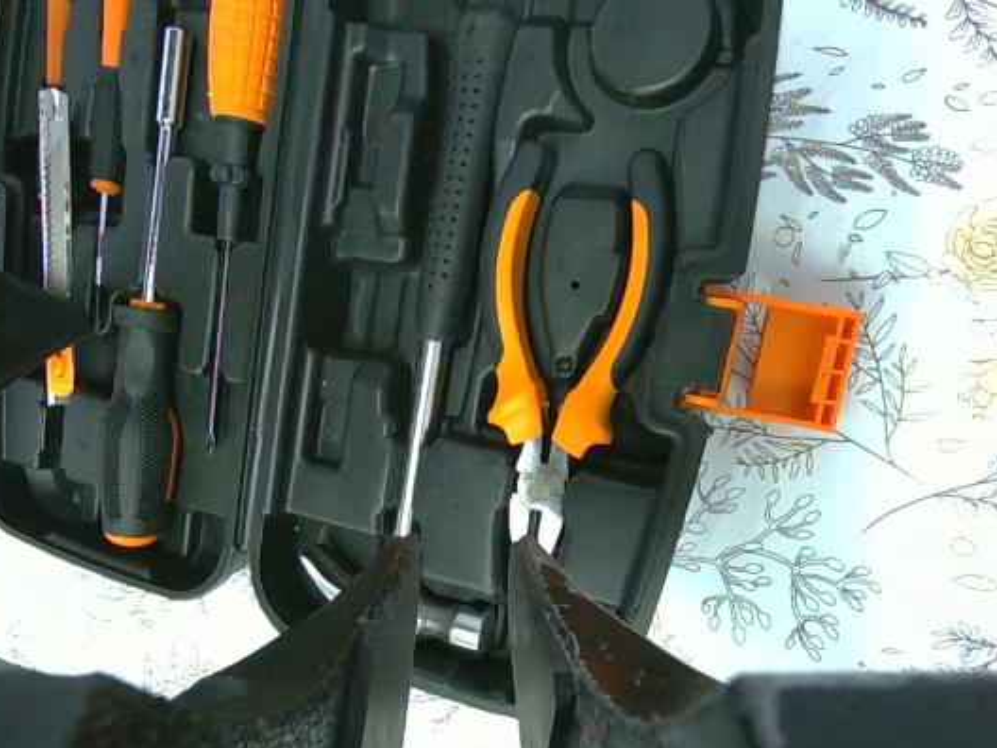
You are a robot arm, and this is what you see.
Q1. Should the end effector go left or right so it's aligned with the stubby screwdriver at [138, 433]? Reply in plain English.
A1. To center on the stubby screwdriver at [138, 433], the arm must translate left.

Q2. The black case at [612, 80], left or right of the fingertips, and how much? Round it. Reply in plain English.
A2. The side offset from the fingertips to the black case at [612, 80] works out to 4 cm to the right.

Q3. Need to know: does aligning with the pliers at [520, 407] require a leftward move of the jaws? True or false?
A3. False

Q4. What forward advance puts the fingertips level with the pliers at [520, 407]? Round it. Reply in plain English.
A4. The fingertips would draw even with the pliers at [520, 407] after a forward move of 8 cm.

Q5. Can you tell how far the black case at [612, 80] is from the camera? Round it. Reply in plain English.
A5. The black case at [612, 80] has a depth from the camera of 22 cm.

Q6. How far forward must the end effector still travel before its fingertips draw even with the stubby screwdriver at [138, 433]? Round it. Reply in plain English.
A6. Moving straight along its axis, the tool tip reaches the level of the stubby screwdriver at [138, 433] after 11 cm.

